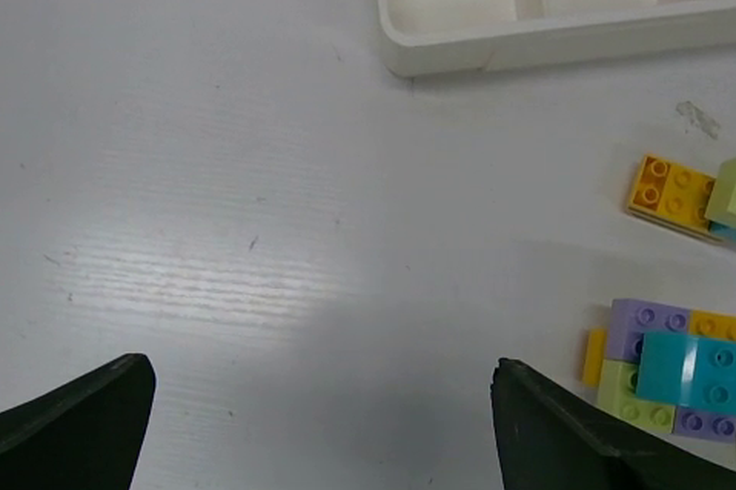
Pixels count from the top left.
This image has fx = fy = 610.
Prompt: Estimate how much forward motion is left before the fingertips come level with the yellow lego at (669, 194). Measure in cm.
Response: The remaining forward travel before the fingers are even with the yellow lego at (669, 194) is 18.3cm.

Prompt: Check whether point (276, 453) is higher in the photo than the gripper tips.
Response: No.

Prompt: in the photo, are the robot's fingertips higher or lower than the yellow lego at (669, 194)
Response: In the photo, the robot's fingertips appear lower than the yellow lego at (669, 194).

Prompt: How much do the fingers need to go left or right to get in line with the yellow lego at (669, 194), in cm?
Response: The arm's lateral step to align the jaws with the yellow lego at (669, 194) is 19.3cm right.

